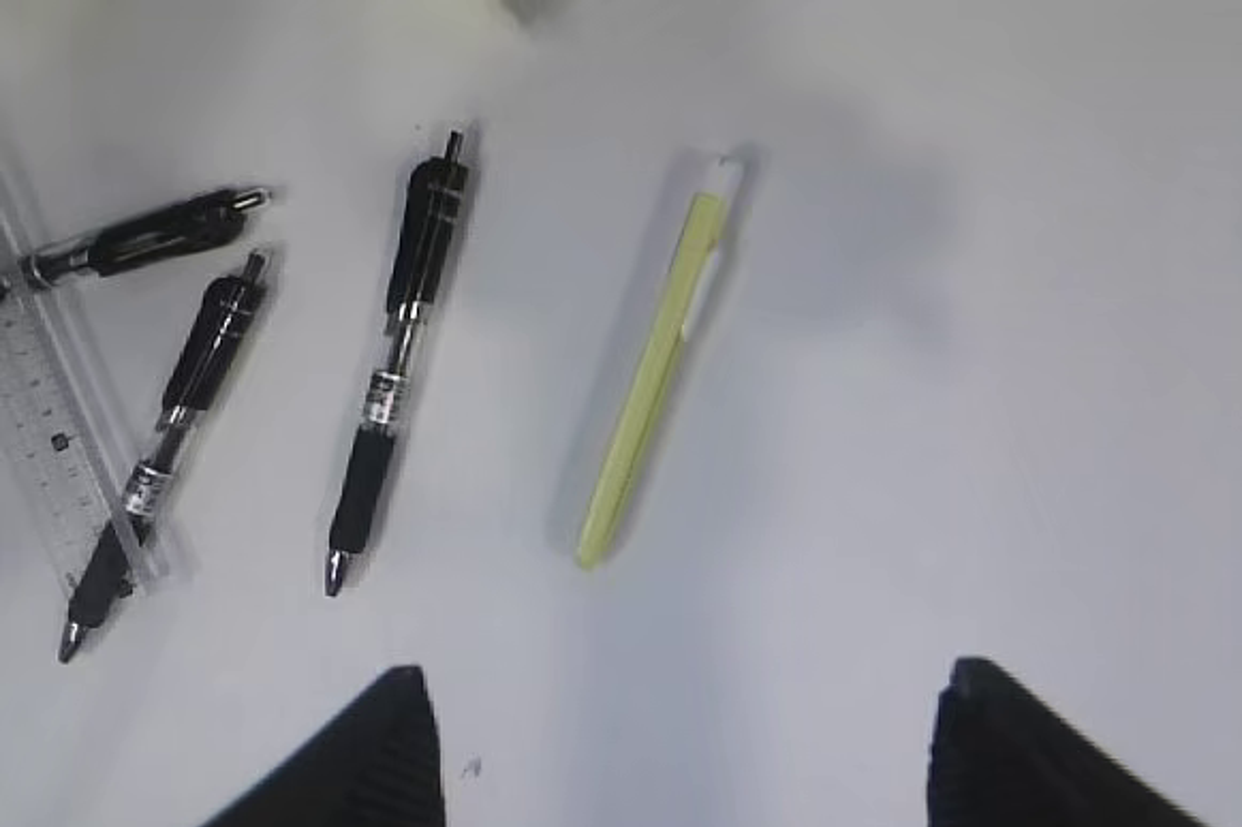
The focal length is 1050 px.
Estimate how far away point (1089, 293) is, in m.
0.299
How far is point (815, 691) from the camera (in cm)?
31.9
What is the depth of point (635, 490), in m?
0.321
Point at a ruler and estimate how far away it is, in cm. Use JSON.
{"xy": [50, 439], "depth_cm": 34.3}
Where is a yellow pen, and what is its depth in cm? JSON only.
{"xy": [695, 261], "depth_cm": 30.1}
